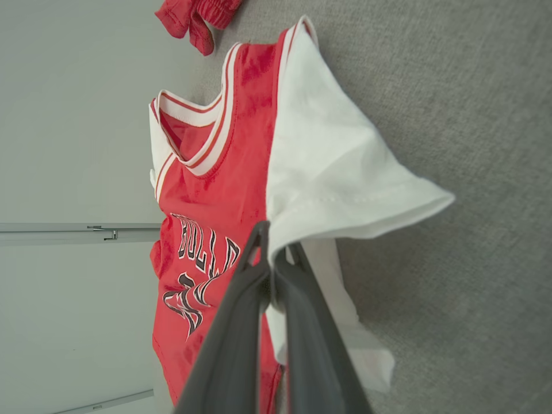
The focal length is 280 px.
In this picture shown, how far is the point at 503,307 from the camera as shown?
102 mm

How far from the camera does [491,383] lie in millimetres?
109

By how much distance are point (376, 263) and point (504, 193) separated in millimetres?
55

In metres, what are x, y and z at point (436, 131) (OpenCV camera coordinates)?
(0.060, -0.028, 0.109)

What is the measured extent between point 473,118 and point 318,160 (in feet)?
0.180

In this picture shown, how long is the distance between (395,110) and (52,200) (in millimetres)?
768

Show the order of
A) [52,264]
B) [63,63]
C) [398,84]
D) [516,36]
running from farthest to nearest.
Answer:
[52,264], [63,63], [398,84], [516,36]

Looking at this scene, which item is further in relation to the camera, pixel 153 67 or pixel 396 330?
pixel 153 67

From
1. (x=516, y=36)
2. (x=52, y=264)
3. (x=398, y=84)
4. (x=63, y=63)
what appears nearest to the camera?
(x=516, y=36)

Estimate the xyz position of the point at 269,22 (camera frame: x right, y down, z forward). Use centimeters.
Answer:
(-0.4, -11.9, 18.1)

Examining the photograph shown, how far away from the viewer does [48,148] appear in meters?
0.579

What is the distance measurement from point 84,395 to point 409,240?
4.241 feet

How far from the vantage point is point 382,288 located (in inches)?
5.15

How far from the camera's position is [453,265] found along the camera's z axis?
0.110 m

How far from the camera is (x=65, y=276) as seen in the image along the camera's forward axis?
28.53 inches

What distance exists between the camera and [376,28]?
0.403ft

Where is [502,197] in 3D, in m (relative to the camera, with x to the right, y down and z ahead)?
(0.076, -0.003, 0.097)

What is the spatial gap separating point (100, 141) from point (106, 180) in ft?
0.322

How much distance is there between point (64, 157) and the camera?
0.602 meters

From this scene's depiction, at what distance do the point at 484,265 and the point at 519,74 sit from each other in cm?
6.4

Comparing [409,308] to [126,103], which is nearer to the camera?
[409,308]

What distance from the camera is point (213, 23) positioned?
21.3 cm

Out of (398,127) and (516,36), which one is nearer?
(516,36)
